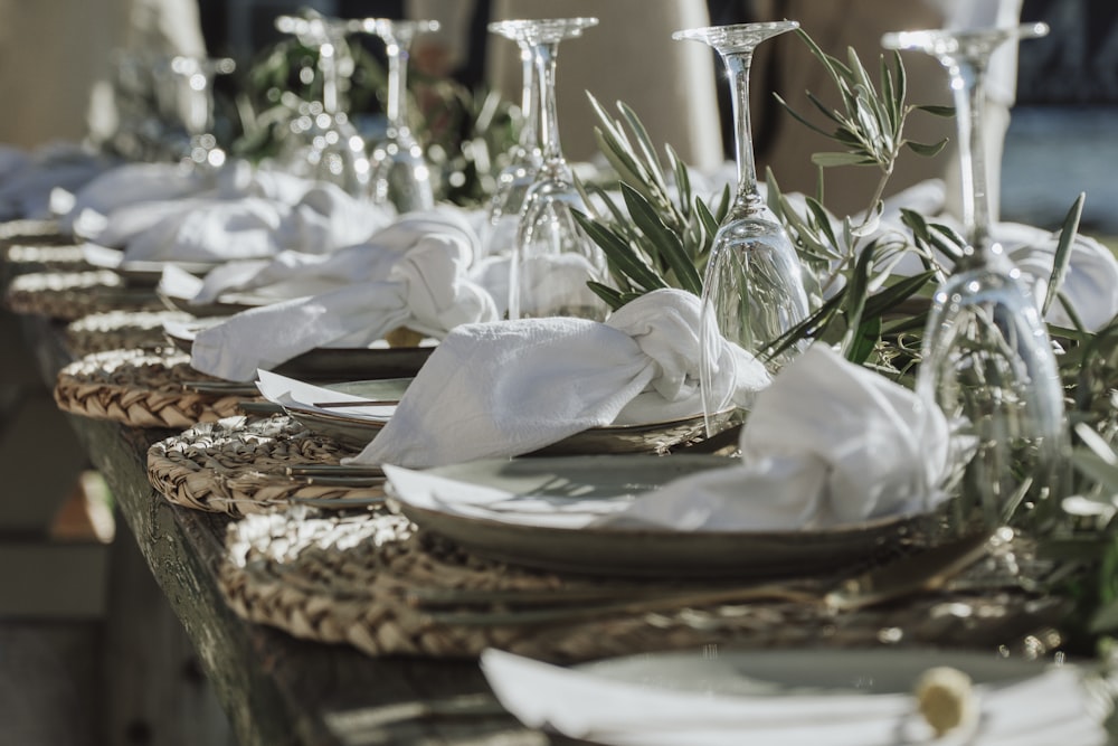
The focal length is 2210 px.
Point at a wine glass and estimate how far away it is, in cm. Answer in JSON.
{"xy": [986, 315], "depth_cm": 99.2}
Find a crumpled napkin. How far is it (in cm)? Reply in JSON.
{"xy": [558, 384], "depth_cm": 120.3}
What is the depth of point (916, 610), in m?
0.95
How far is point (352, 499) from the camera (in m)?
1.13
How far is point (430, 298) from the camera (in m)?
1.56
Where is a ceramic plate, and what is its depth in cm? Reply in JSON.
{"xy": [626, 544], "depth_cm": 95.0}
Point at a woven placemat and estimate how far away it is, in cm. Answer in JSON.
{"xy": [422, 569], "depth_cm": 101.6}
